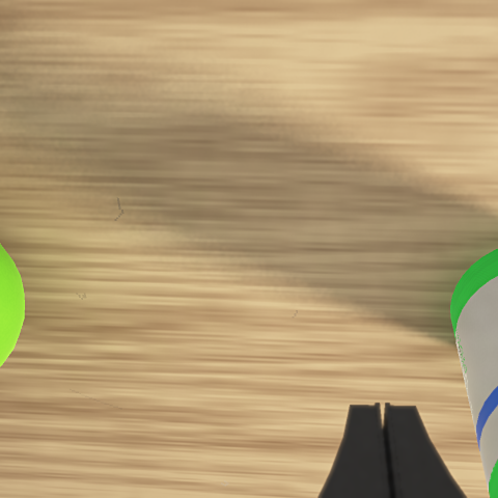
Prompt: I need to line up with the spot at (267, 117). How far sideways in centimetres? Number only. Use signs: + is right.
Response: -2.8

Prompt: Is the spot at (54, 388) left or right of the robot hand?
Response: left

Prompt: Quick one: fingertip distance to the spot at (371, 184) in centimetres? Number only.
Response: 12.0

